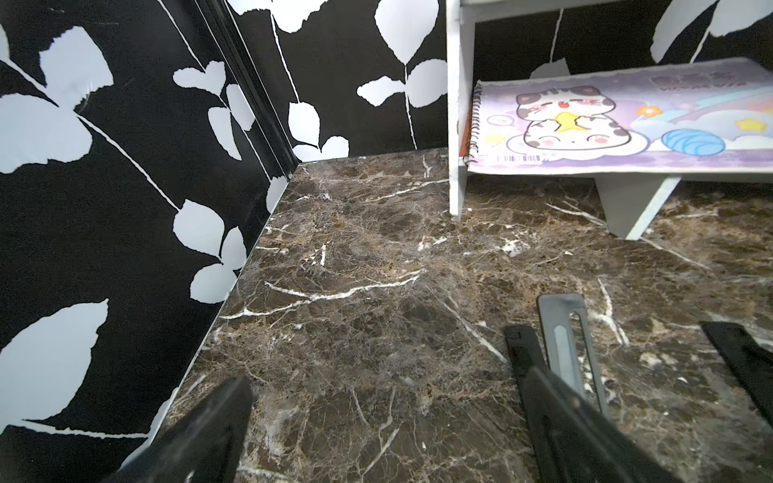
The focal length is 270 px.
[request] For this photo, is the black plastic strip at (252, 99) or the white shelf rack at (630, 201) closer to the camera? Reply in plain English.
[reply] When the black plastic strip at (252, 99) and the white shelf rack at (630, 201) are compared by distance to the camera, the closer is the white shelf rack.
